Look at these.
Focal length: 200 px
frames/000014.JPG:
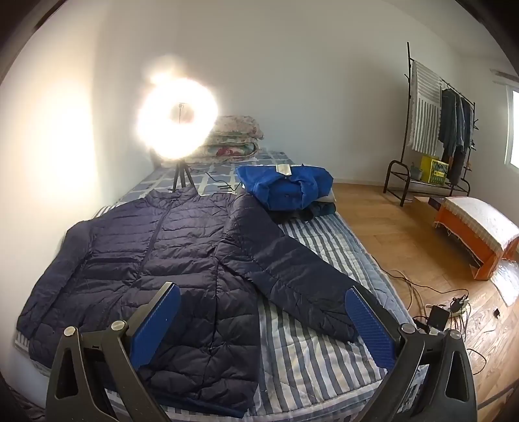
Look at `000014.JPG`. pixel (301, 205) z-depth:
0.583m.
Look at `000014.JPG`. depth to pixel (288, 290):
0.353m.
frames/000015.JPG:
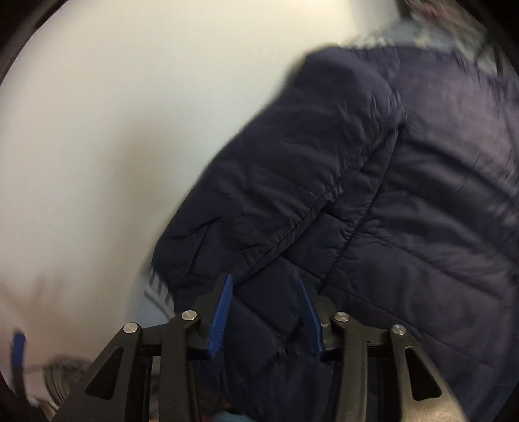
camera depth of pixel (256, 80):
0.186m.
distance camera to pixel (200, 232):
0.187m.
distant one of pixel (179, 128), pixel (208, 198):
Pixel (208, 198).
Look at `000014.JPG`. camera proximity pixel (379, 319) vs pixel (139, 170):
Pixel (379, 319).
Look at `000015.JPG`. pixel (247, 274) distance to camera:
0.169m.
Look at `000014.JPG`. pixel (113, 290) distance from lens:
0.309m.
